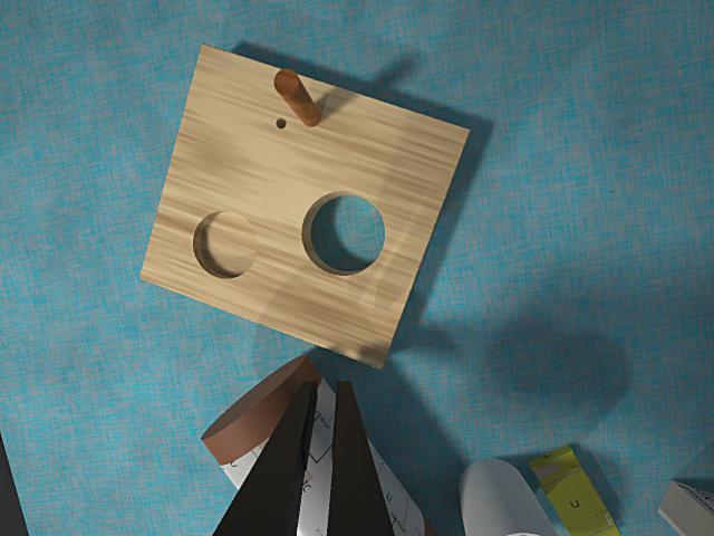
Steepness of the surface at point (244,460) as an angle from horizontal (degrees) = 7 deg
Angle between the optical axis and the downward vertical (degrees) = 8 deg
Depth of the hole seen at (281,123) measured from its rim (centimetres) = 0.5 cm
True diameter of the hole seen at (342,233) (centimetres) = 4.5 cm
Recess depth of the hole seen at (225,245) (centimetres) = 0.8 cm
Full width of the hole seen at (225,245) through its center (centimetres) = 3.8 cm
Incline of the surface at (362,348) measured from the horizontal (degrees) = 0 deg
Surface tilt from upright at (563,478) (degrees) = 90 deg
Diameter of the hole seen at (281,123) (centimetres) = 0.6 cm
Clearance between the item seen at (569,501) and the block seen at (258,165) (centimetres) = 10.7 cm
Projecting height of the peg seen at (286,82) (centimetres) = 4.3 cm
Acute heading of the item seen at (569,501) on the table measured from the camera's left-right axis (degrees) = 59 deg
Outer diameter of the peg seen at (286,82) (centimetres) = 1.0 cm
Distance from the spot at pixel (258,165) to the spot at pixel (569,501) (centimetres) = 25.9 cm
